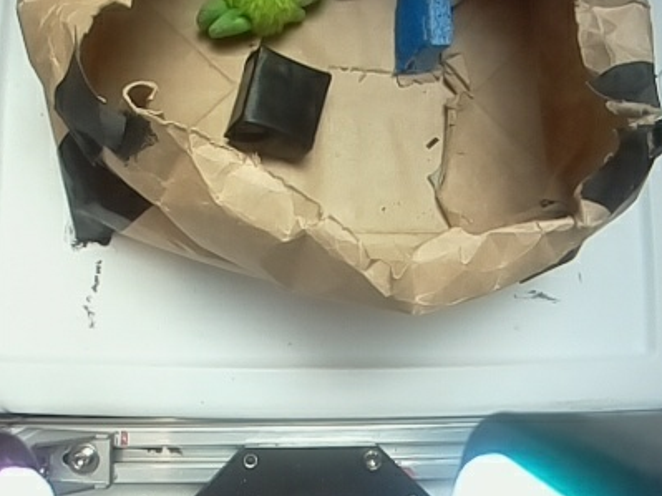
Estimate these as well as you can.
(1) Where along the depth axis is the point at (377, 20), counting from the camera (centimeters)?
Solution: 31.2 centimeters.
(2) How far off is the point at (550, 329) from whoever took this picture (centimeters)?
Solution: 30.3 centimeters.
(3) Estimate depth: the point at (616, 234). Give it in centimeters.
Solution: 31.5 centimeters.
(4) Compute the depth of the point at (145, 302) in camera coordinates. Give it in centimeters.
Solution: 27.5 centimeters.
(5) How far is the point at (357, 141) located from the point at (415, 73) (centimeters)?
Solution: 5.0 centimeters.
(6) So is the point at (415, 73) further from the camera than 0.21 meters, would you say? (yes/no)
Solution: Yes.
